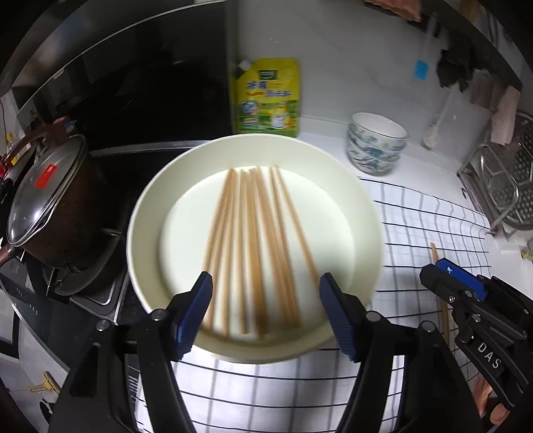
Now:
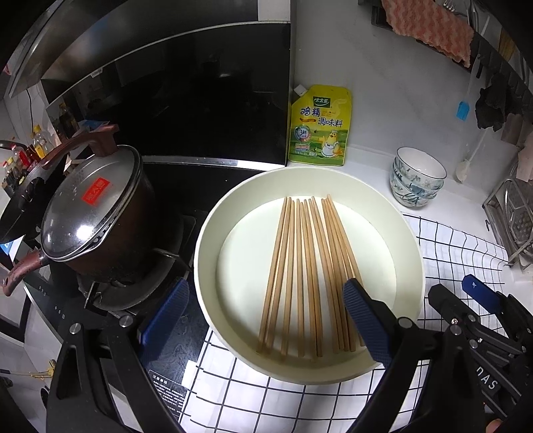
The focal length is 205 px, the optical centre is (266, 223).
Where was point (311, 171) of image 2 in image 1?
[252, 139]
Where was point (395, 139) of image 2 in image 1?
[351, 106]
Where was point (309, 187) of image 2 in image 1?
[254, 156]
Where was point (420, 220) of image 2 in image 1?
[383, 184]
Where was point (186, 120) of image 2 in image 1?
[137, 107]
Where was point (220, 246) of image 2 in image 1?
[162, 222]
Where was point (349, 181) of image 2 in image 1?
[293, 145]
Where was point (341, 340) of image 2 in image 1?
[290, 315]
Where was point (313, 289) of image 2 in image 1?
[257, 263]
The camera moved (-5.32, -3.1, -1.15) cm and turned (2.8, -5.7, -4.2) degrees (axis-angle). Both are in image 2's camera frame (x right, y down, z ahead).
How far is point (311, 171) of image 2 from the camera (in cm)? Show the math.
In image 1: (252, 139)
Lens distortion: too large to triangulate
Depth ≈ 30.6 cm
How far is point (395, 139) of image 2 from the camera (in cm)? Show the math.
In image 1: (351, 106)
Lens distortion: too large to triangulate
Depth ≈ 36.9 cm
